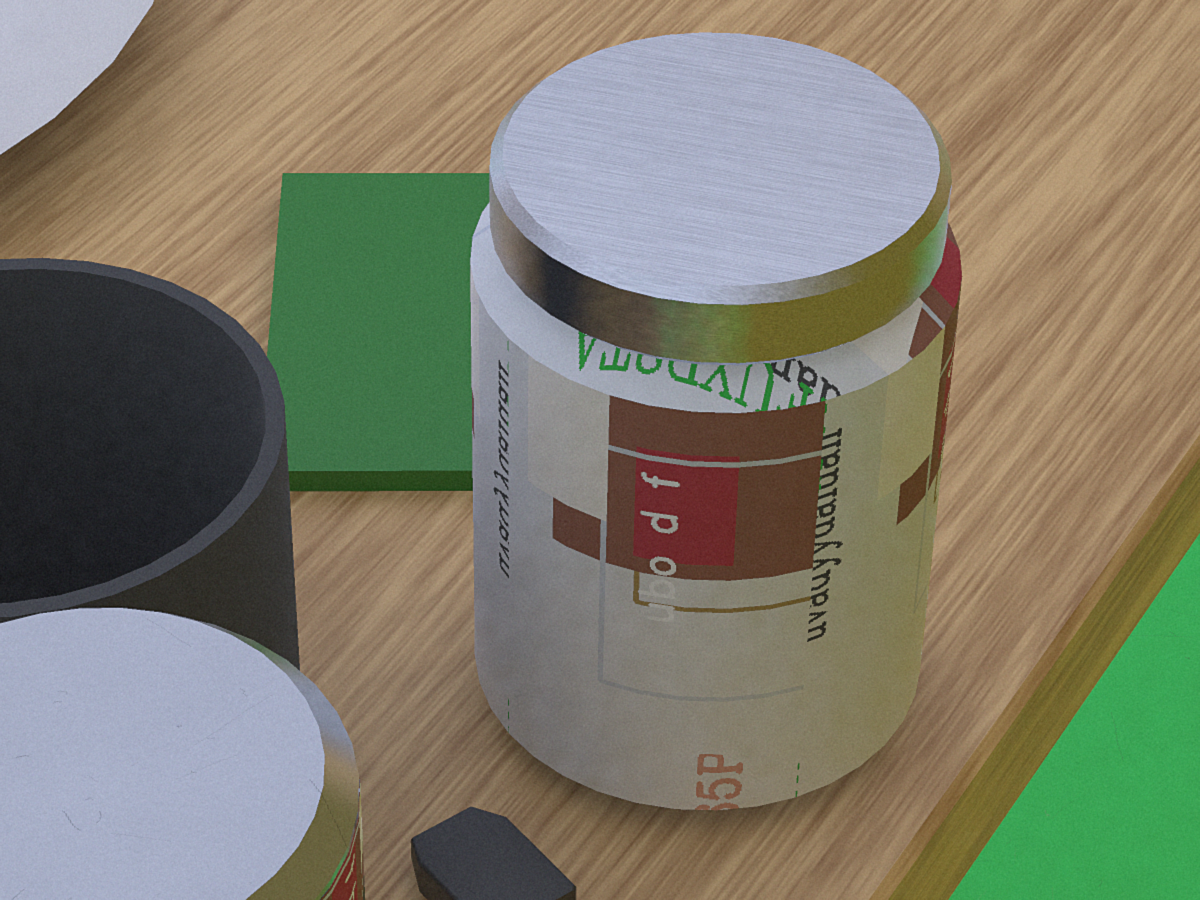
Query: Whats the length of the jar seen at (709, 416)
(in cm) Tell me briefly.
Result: 12.7 cm.
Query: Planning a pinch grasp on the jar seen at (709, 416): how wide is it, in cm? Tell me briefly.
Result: About 7.6 cm.
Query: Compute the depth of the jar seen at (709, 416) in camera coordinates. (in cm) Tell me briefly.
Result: About 50.2 cm from the camera.
